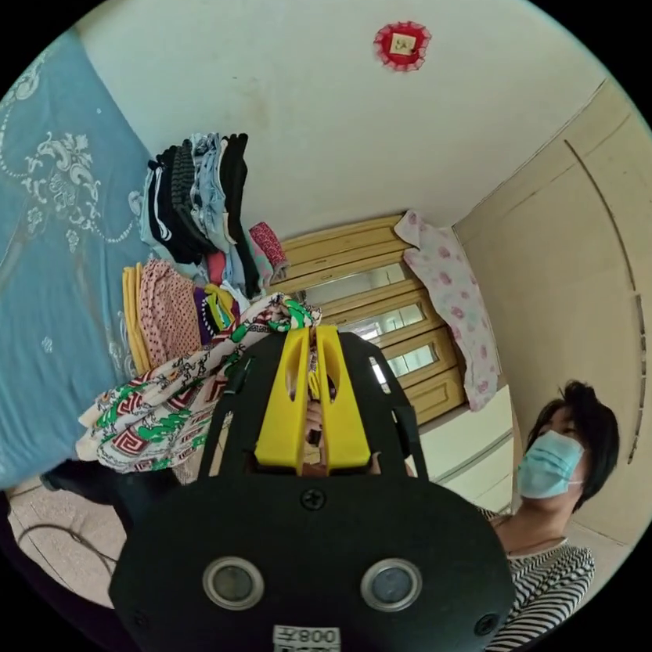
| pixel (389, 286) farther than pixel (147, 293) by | 128.7 centimeters |
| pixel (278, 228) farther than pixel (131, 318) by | 111.0 centimeters |
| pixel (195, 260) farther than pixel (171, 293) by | 24.5 centimeters |
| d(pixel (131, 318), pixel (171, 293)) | 17.5 centimeters |
